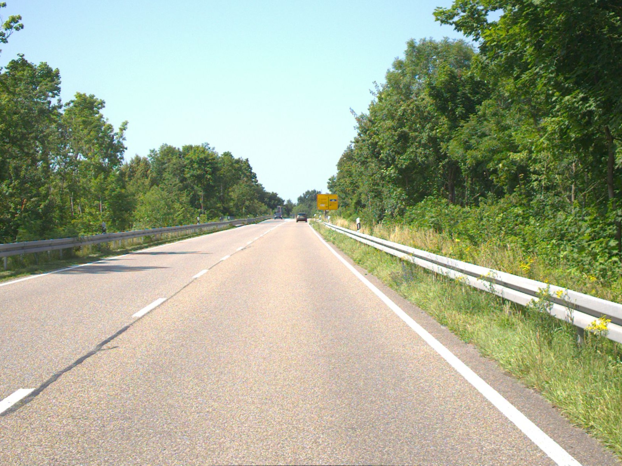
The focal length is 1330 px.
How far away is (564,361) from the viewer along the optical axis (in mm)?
11200

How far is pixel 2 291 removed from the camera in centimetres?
2491

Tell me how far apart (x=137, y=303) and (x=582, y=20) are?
9.32 metres

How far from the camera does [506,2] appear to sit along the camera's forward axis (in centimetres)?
2719

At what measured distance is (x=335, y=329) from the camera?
17.0 meters

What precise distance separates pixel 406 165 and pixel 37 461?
64964 mm

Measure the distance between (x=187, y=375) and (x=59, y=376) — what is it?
1.17 m

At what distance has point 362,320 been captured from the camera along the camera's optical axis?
18.5m

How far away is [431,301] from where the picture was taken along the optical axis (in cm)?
2094

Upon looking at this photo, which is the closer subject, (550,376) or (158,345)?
(550,376)

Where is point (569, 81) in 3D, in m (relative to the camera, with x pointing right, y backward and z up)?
(5.21, -26.90, 3.03)

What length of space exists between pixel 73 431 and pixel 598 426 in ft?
11.8

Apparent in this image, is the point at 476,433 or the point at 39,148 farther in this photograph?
the point at 39,148

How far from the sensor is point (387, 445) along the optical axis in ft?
28.3

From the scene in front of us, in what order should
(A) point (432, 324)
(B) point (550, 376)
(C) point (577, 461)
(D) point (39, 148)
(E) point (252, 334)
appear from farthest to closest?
(D) point (39, 148), (A) point (432, 324), (E) point (252, 334), (B) point (550, 376), (C) point (577, 461)

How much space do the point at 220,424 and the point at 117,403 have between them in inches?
51.8

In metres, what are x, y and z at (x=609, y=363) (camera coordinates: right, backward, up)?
(2.45, -10.95, -1.06)

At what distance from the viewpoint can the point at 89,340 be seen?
15.4 metres

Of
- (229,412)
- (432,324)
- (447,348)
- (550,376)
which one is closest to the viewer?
(229,412)

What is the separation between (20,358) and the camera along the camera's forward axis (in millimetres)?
13662

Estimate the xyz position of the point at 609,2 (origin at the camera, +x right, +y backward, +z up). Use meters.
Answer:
(5.45, -24.35, 4.19)

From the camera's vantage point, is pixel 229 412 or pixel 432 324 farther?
pixel 432 324

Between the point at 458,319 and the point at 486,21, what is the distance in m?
13.1
